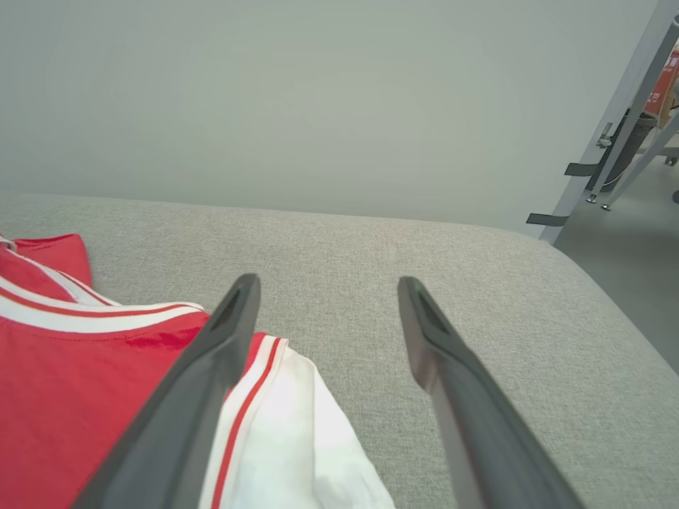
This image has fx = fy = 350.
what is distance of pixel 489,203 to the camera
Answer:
~59.7 centimetres.
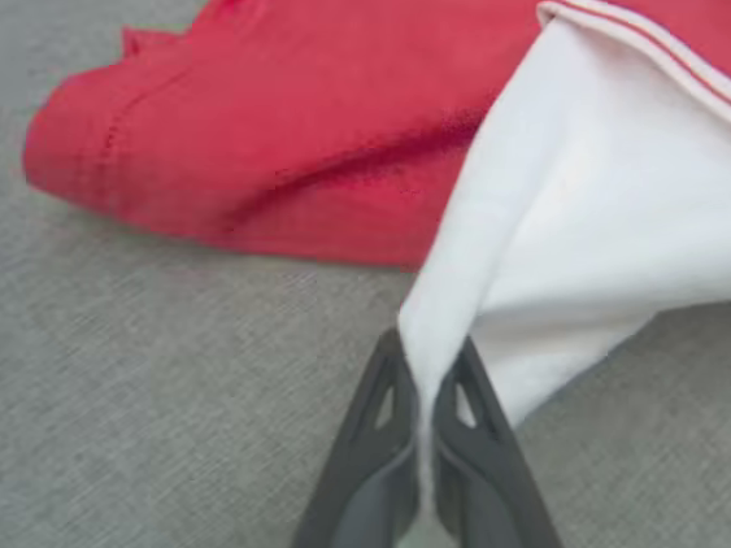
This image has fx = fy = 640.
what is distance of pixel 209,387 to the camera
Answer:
~16.2 centimetres.
